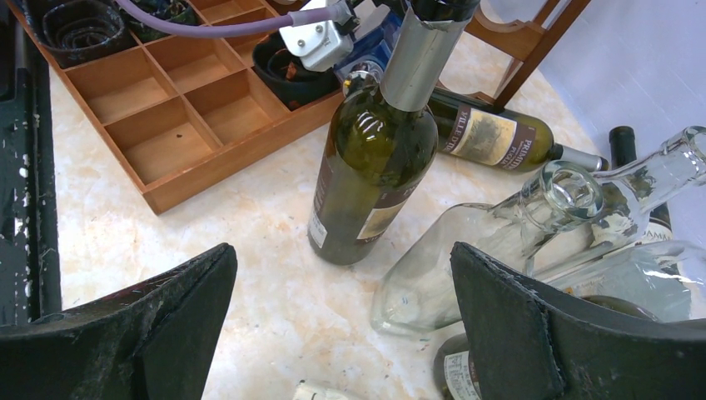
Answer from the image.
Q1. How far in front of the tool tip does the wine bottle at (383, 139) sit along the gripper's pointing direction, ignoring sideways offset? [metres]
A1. 0.088 metres

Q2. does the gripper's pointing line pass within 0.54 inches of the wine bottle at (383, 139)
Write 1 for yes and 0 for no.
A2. 0

